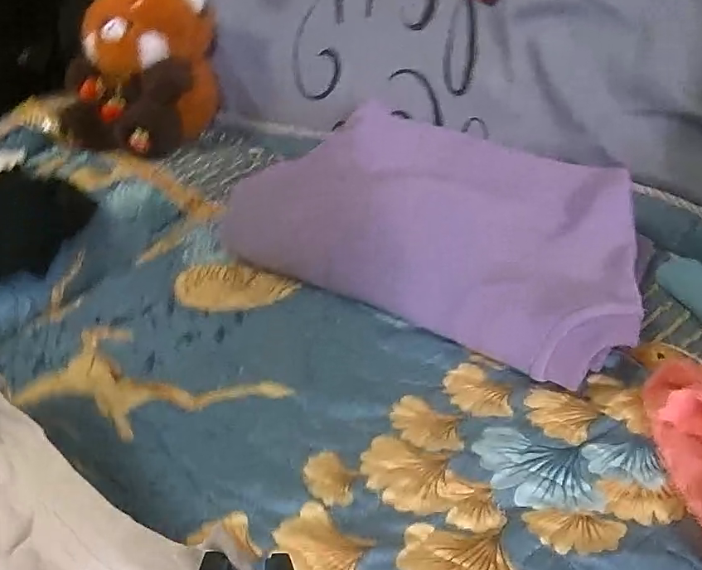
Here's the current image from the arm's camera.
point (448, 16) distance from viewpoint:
0.559 m
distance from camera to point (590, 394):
0.302 m
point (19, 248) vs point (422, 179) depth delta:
0.088 m
